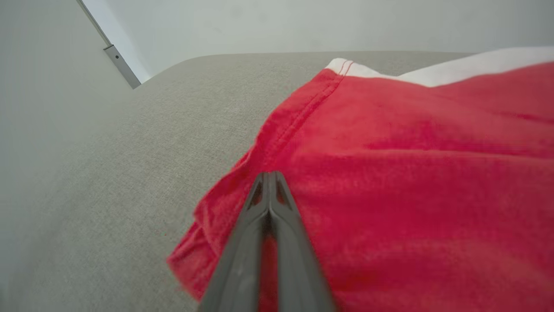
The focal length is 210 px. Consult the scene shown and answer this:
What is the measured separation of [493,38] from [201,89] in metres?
0.47

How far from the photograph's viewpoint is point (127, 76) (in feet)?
3.14

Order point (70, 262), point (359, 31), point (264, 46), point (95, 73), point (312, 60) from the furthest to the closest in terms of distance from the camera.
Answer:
point (95, 73), point (264, 46), point (359, 31), point (312, 60), point (70, 262)

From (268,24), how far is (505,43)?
0.46m

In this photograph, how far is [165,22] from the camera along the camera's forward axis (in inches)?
26.62

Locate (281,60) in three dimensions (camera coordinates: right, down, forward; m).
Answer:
(0.006, -0.168, 0.318)

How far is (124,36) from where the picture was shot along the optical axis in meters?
0.86

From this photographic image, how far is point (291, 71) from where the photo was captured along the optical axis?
278 millimetres

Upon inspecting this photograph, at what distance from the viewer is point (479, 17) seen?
31.5 centimetres

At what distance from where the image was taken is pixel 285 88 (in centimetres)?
24.7

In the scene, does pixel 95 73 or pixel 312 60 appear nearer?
pixel 312 60

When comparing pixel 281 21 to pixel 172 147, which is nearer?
pixel 172 147

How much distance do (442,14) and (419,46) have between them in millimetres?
56

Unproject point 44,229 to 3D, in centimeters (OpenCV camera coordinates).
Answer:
(-24.5, 6.0, 20.9)

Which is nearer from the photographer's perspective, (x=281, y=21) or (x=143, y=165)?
(x=143, y=165)

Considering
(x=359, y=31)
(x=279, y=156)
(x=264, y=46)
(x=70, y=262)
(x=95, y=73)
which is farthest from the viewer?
(x=95, y=73)

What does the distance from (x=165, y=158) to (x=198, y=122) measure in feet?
0.19

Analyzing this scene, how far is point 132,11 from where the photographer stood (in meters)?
0.73

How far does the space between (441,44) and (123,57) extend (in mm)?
1184

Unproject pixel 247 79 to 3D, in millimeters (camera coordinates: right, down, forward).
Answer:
(-43, -133, 302)

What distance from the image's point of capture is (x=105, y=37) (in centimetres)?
87.4

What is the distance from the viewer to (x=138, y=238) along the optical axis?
0.16 m

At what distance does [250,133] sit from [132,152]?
14.9 cm
